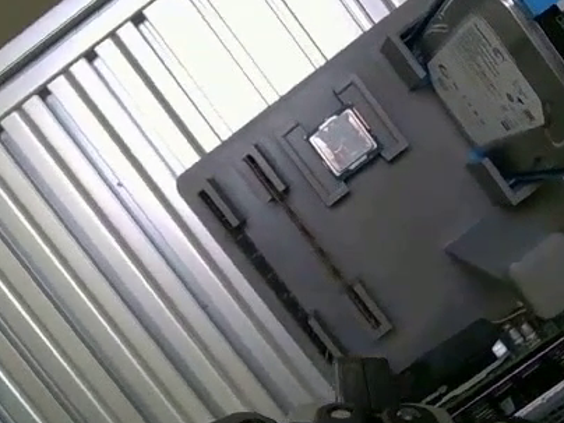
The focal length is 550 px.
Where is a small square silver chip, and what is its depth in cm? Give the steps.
Pixel: (344, 141)
Endpoints: (328, 118), (359, 166)
Size in pixels = sqrt((359 - 328)^2 + (166 - 118)^2) = 57 px
Physical size: about 3.6 cm
Distance from the camera = focal length * physical size / size in pixels = 550 * 3.6 / 57 = 34.7 cm
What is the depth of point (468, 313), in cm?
36.5
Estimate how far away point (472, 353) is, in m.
0.300
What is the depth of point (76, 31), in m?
0.357
